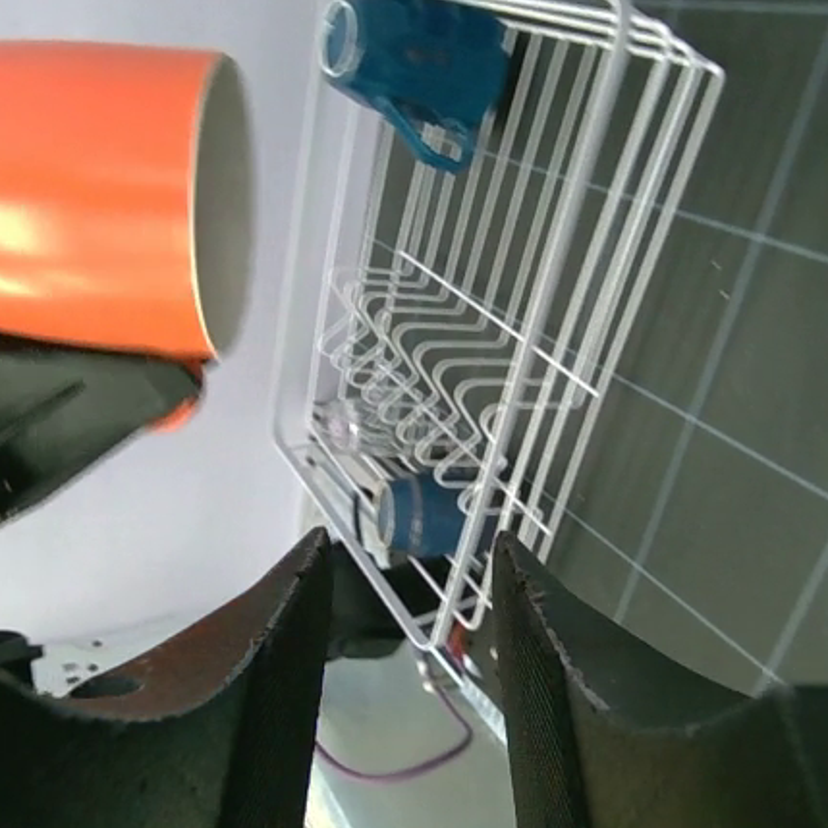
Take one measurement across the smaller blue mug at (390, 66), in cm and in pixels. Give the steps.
Actual size: about 12.5 cm
Edges: (324, 44), (496, 101)
Size in the image = sqrt((496 - 324)^2 + (101 - 44)^2) = 181 px
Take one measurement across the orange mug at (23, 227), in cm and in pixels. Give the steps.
Actual size: about 7.3 cm
Edges: (17, 334), (36, 43)
Size in the image = sqrt((36 - 17)^2 + (334 - 43)^2) = 292 px
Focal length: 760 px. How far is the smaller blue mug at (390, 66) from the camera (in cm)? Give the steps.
Depth = focal length * actual size / size in the image = 760 * 12.5 / 181 = 52.5 cm
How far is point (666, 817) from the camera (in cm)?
5.5
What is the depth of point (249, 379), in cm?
83.3
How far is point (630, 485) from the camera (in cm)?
49.7
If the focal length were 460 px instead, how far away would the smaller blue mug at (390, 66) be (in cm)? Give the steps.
Depth = focal length * actual size / size in the image = 460 * 12.5 / 181 = 31.8 cm
